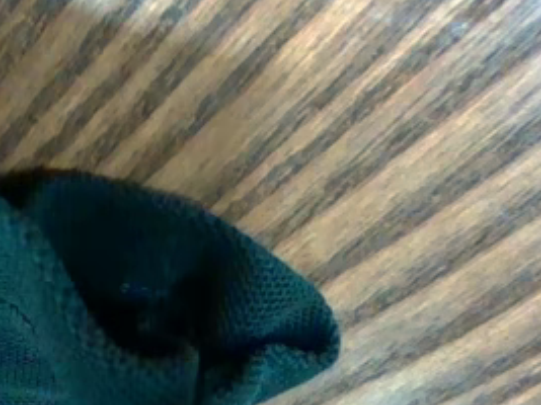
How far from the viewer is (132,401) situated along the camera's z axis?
0.232 ft

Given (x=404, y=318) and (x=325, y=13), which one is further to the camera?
(x=404, y=318)

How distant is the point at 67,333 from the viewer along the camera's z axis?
2.79 inches

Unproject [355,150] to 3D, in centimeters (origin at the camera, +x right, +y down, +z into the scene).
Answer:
(0.9, -0.6, 7.3)

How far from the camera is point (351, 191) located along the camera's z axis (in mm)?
76

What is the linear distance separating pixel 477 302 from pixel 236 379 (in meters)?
0.031

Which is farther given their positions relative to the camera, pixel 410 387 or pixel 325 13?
pixel 410 387

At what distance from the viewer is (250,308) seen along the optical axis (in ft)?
0.256

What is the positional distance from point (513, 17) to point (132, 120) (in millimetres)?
39

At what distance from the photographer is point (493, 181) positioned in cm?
7.6

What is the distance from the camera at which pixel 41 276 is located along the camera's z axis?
0.068 meters

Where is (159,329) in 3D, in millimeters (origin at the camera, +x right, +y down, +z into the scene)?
(-14, 16, 80)

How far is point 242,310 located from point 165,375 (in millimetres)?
12

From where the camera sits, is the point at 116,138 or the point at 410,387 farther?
the point at 410,387

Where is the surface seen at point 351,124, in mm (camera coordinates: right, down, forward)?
(8, -8, 71)

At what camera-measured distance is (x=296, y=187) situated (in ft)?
0.247

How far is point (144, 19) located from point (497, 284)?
52 mm

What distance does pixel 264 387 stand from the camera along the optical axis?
0.083 metres

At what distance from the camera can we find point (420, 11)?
0.065 metres

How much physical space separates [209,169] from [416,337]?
0.117ft

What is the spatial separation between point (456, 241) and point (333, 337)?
19 mm
